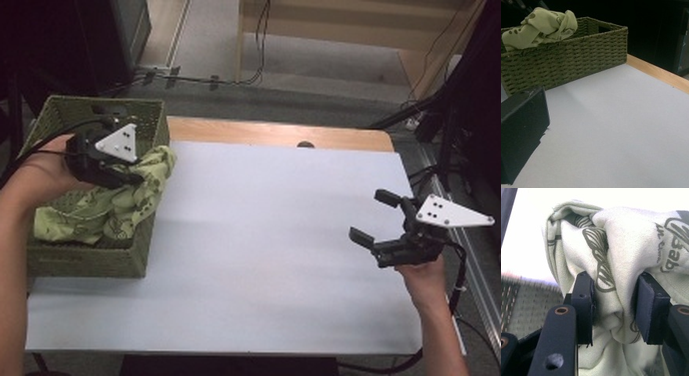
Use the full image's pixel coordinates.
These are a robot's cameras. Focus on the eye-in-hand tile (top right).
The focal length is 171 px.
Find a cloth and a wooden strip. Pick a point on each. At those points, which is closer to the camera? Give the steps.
Cloth: pixel (542, 26), depth ~ 33.5 cm
Wooden strip: pixel (673, 81), depth ~ 54.3 cm
Comparison: 33.5 < 54.3
Closer: cloth
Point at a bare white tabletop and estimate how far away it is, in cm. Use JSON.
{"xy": [622, 133], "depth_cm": 33.3}
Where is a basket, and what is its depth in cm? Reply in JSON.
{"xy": [572, 55], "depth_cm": 45.9}
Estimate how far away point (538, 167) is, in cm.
26.9
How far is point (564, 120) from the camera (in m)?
0.36
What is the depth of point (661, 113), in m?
0.39
